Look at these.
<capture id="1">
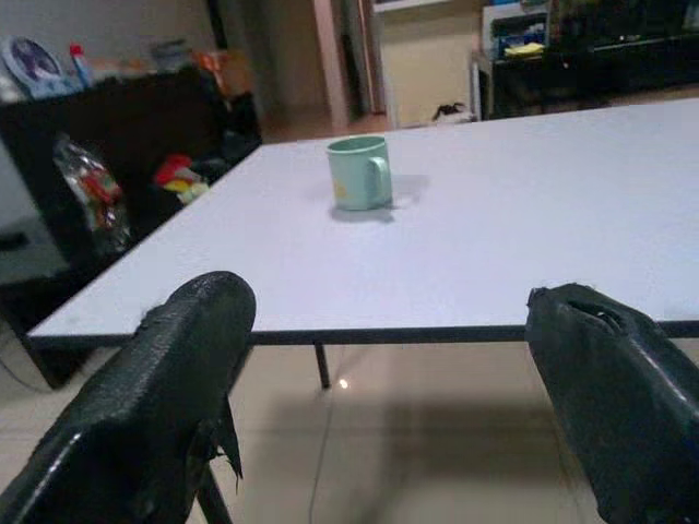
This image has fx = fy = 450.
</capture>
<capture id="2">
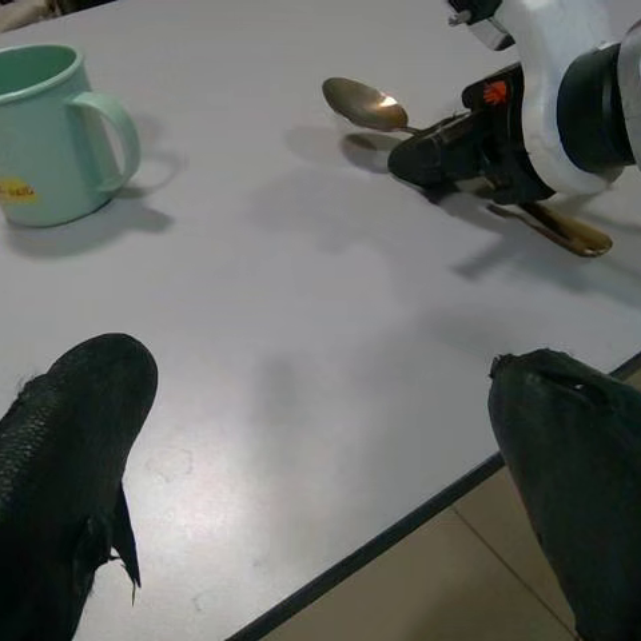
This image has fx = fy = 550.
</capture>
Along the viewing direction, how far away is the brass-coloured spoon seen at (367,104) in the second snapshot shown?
Approx. 33.5cm
